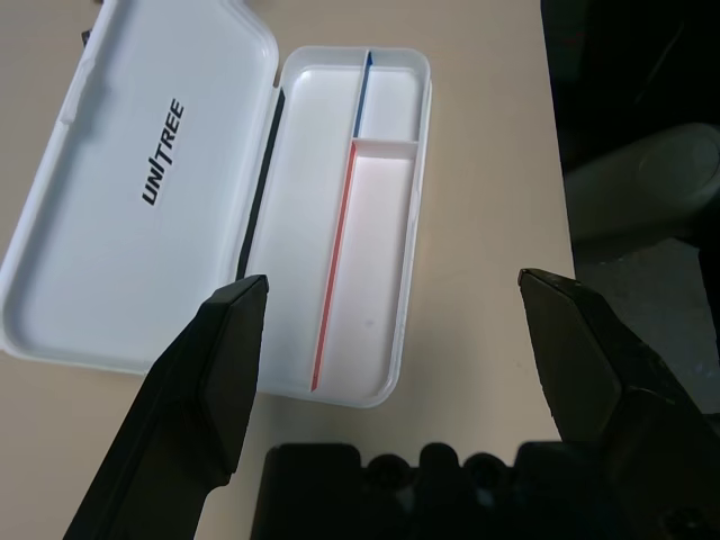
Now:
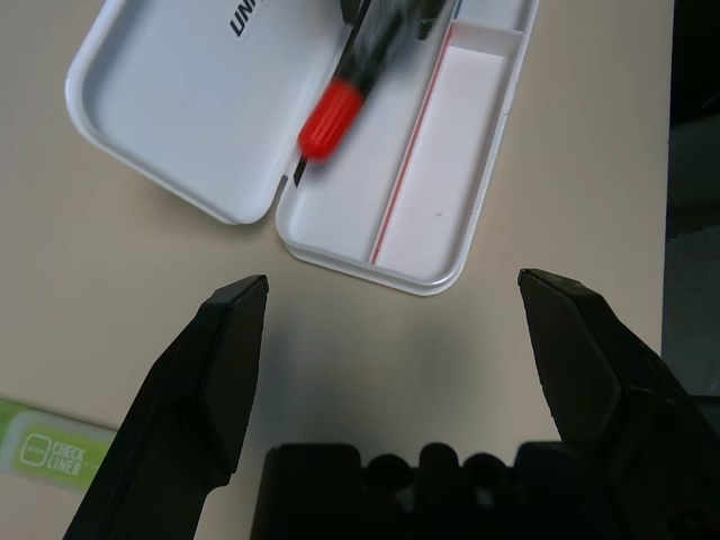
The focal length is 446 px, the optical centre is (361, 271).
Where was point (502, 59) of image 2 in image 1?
[406, 161]
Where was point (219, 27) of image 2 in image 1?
[130, 208]
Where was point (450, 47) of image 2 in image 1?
[358, 158]
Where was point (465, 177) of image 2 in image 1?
[388, 283]
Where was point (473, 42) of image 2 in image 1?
[376, 152]
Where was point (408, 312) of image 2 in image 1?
[356, 425]
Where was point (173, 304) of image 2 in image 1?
hidden
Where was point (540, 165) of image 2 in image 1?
[457, 257]
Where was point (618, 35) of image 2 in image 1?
[508, 120]
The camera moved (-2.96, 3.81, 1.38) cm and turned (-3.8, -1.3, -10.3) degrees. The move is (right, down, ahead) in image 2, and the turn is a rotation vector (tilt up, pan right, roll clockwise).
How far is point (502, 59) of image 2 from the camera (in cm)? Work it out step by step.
In image 1: (406, 161)
Lens distortion: small
Without the rotation = (406, 161) rotated by (3.8, 1.3, 10.3) degrees = (439, 140)
Parallax in y = 140 - 59 = 81 px
Pixels from centre = 140 - 271 = -131 px
Depth = (focal length × move down - pixels from centre × move ahead) / parallax = (446 × 3.81 - (-131) × 1.38) / 81 = (1699.26 - (-180.78)) / 81 = 1880.04 / 81 = 23.2 cm
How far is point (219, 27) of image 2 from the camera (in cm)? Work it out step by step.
In image 1: (130, 208)
Lens distortion: small
Without the rotation = (130, 208) rotated by (3.8, 1.3, 10.3) degrees = (157, 139)
Parallax in y = 139 - 27 = 112 px
Pixels from centre = 139 - 271 = -132 px
Depth = (focal length × move down - pixels from centre × move ahead) / parallax = (446 × 3.81 - (-132) × 1.38) / 112 = (1699.26 - (-182.16)) / 112 = 1881.42 / 112 = 16.8 cm
